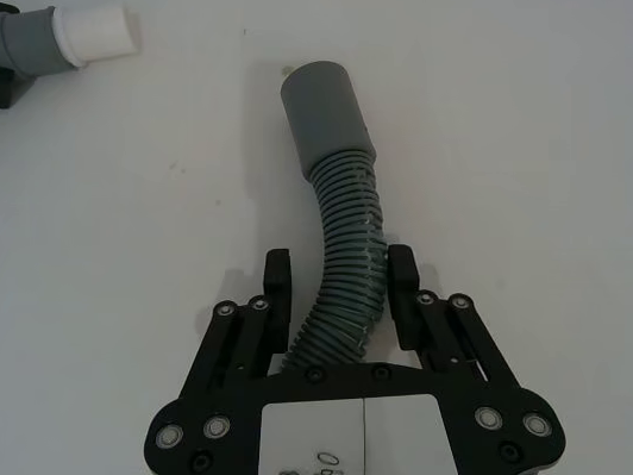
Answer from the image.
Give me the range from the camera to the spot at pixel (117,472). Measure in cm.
14.6 cm or so.

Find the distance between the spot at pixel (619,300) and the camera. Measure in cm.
Its depth is about 15.1 cm.

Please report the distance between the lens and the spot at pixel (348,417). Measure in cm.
The spot at pixel (348,417) sits about 10.6 cm away.

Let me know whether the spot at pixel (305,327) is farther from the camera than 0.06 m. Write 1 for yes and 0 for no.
1

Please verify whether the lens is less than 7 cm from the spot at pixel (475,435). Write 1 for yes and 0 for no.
0

